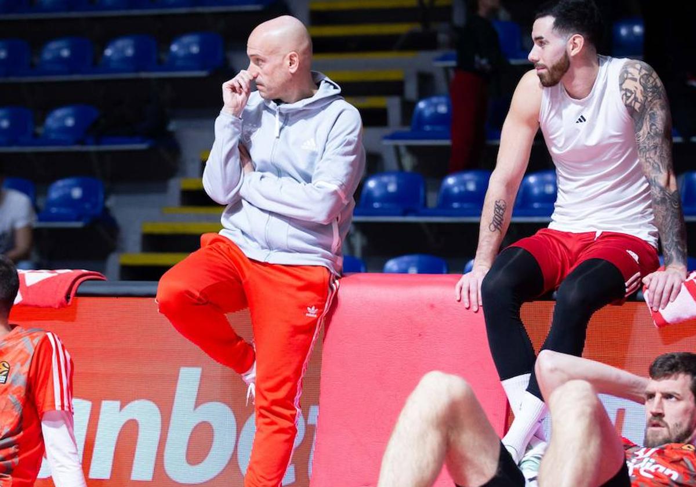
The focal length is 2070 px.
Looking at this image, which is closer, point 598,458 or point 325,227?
point 598,458

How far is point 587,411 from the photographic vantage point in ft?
16.0

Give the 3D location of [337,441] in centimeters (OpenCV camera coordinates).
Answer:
(-4, 73, 762)

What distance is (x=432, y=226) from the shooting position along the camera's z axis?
14.6m

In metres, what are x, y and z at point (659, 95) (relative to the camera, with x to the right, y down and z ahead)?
(1.08, -0.51, 7.18)

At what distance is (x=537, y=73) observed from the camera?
753 centimetres

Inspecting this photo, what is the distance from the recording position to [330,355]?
25.4 ft

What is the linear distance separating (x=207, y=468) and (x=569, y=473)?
3498 mm

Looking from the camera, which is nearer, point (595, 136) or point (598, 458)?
point (598, 458)

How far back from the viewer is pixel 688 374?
6.16 m

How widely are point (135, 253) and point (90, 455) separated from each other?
8040 millimetres

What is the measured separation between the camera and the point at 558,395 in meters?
5.05

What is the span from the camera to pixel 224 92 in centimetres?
761

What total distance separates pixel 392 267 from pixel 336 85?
15.5 feet

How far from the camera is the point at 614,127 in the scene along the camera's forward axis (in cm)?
732

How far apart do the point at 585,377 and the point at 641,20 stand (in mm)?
10024

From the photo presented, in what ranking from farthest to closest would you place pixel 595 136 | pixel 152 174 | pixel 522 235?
pixel 152 174 > pixel 522 235 > pixel 595 136

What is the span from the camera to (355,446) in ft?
24.8

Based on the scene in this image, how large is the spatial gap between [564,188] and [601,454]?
9.52ft

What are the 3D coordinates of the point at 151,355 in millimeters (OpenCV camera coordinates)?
(-790, 449, 8320)

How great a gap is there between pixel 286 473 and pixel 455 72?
7464 mm

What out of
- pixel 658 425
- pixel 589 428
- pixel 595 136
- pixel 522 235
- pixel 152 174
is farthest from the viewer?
pixel 152 174

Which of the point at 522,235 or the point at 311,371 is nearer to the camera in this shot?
the point at 311,371
